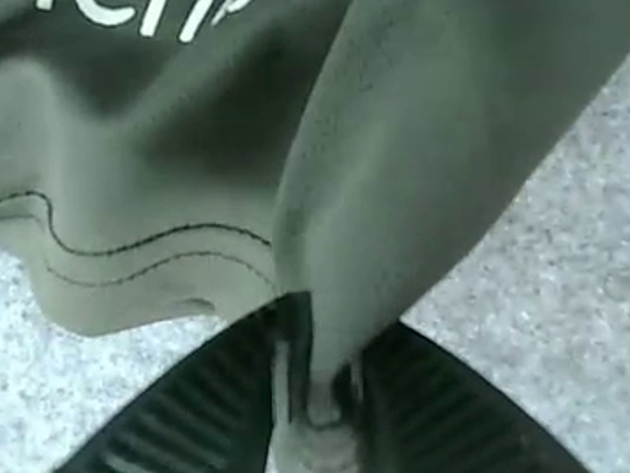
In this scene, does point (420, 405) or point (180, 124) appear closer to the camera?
point (420, 405)

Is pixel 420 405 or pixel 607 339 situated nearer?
pixel 420 405

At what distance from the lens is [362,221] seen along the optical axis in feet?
0.405

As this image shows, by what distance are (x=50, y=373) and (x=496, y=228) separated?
0.099 meters

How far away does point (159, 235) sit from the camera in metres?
0.138

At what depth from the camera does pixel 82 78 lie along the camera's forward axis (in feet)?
0.417

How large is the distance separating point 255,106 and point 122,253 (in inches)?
1.36

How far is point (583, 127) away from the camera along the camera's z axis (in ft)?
0.469

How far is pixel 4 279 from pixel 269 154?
67mm

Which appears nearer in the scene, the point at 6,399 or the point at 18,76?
the point at 18,76

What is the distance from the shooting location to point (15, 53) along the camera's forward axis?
0.418 ft

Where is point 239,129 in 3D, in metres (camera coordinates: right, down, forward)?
(-0.013, -0.018, 0.131)

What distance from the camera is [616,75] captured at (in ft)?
0.453

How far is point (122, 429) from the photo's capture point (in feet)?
0.332

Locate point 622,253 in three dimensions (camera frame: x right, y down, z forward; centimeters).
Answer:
(6.0, 0.3, 15.3)

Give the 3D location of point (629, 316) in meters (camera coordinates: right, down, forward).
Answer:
(0.063, 0.016, 0.159)

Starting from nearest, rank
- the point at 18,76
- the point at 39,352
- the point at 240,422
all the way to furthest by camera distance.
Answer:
the point at 240,422 < the point at 18,76 < the point at 39,352

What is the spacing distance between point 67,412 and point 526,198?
0.357ft

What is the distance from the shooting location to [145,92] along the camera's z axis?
0.128m

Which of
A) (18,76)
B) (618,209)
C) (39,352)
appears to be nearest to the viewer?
(18,76)

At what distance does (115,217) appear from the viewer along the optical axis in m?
0.135

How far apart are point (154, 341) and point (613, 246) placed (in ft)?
0.313

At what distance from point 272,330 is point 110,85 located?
4.7 cm
